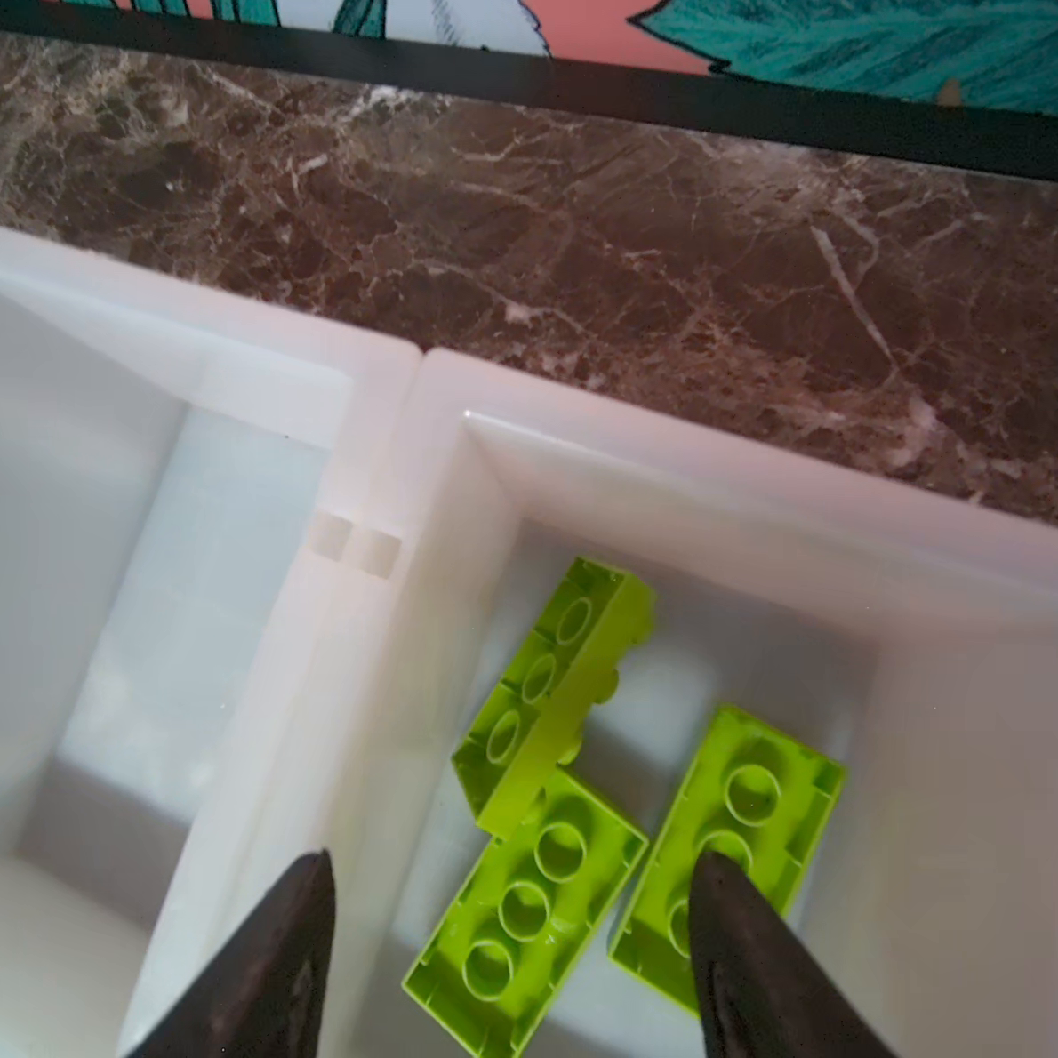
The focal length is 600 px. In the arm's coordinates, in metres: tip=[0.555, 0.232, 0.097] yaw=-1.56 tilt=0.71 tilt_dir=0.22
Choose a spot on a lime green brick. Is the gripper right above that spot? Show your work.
Lime green brick: at (544, 885)
Going straight down, the gripper lands at: (545, 812)
Offset right in the image ≈ -0.001 m
Offset up in the image ≈ -0.016 m
Image right, in the arm's axes = (cos(yaw), sin(yaw)) = (cos(-1.56), sin(-1.56)) = (0.011, -1.000)
Image up, in the arm's axes = (-sin(yaw), cos(yaw)) = (1.000, 0.011)
Move = offset right × image right + offset up × image up = -0.001 × (0.011, -1.000) + (-0.016) × (1.000, 0.011) = (-0.016, 0.001) m
New position = tip + move = (0.555, 0.232) + (-0.016, 0.001) = (0.539, 0.233) m
Length of the move = √((-0.016)² + 0.001²) = 0.016 m
Lined up (within 0.02 m)? 0.016 < 0.02, so yes
